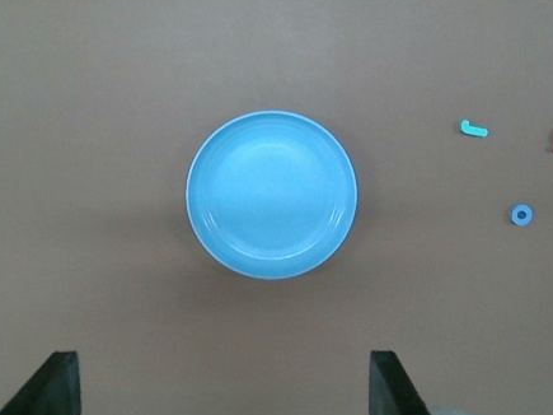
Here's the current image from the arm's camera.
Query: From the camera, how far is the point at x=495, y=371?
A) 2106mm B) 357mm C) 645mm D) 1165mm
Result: C
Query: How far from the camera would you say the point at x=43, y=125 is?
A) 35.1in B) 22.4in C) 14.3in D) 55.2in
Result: B
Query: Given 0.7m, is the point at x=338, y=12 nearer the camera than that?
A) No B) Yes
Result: B
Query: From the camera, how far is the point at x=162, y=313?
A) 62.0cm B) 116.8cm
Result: A
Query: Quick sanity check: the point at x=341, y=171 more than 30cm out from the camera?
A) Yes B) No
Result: A
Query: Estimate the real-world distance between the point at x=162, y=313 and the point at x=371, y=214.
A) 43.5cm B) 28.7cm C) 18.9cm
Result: B
